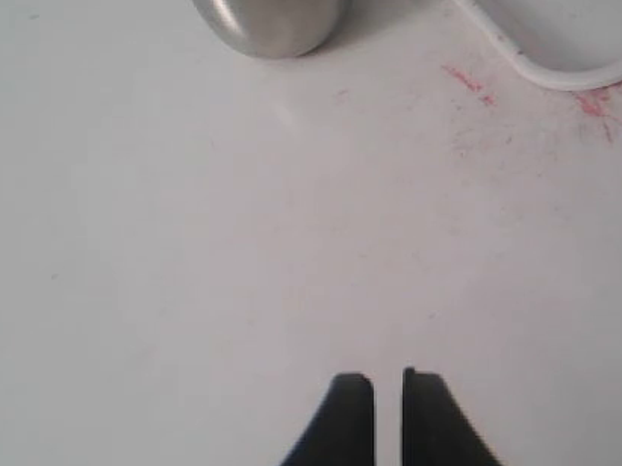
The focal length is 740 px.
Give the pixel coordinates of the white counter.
[167, 279]
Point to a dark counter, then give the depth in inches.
Can't see any dark counter.
